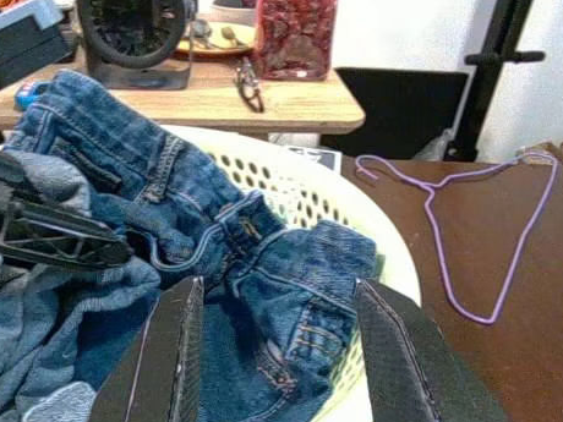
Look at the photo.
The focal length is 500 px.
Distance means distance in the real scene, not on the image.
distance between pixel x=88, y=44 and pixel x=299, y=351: 60.7 centimeters
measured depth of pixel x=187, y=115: 67.1 centimeters
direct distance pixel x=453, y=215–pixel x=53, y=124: 37.2 centimeters
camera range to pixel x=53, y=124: 30.2 centimeters
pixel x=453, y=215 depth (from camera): 49.8 centimeters
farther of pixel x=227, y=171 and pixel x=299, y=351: Pixel x=227, y=171
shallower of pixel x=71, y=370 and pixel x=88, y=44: Pixel x=71, y=370
